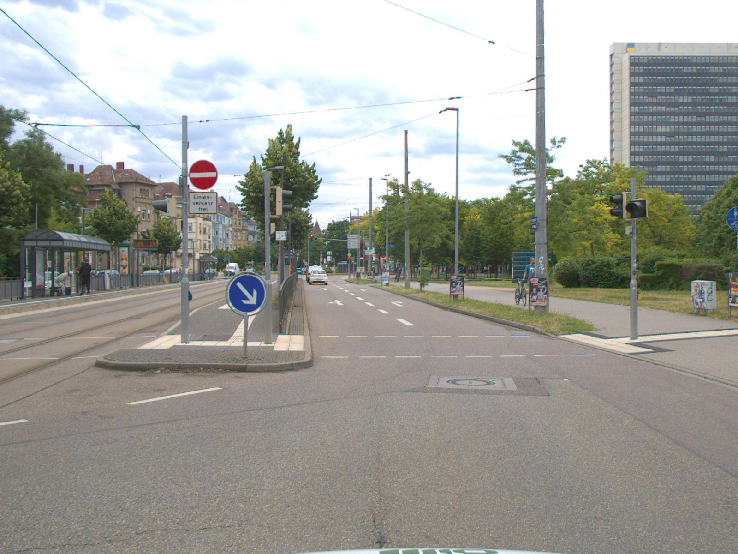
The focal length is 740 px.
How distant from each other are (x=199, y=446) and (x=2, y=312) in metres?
20.5

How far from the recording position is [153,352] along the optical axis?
1276 centimetres

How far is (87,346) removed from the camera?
15.3m

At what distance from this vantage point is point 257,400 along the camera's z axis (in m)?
8.96

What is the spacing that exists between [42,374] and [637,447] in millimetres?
8499

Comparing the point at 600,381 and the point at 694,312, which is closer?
the point at 600,381

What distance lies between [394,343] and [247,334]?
3.71 metres

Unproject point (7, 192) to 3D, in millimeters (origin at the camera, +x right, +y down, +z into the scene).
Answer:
(-13028, -2915, 27401)

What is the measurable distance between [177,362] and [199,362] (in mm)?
327

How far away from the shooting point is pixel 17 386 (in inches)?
392

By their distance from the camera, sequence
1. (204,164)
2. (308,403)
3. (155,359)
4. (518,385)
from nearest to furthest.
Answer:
(308,403)
(518,385)
(155,359)
(204,164)

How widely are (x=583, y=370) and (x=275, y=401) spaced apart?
538 centimetres

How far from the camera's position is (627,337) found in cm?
1656

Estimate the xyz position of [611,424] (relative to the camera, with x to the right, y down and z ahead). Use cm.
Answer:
(252, 146, 765)

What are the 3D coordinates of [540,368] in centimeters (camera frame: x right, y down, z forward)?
(281, 143, 1211)

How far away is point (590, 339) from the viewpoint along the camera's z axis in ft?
54.9

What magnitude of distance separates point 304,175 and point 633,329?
15743 millimetres

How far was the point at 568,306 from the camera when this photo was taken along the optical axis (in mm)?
26570

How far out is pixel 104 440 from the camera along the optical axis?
6813mm

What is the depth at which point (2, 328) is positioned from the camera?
20.2 meters

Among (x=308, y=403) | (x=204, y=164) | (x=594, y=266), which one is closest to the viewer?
(x=308, y=403)

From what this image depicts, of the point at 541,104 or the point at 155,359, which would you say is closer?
the point at 155,359

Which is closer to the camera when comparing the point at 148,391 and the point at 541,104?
the point at 148,391
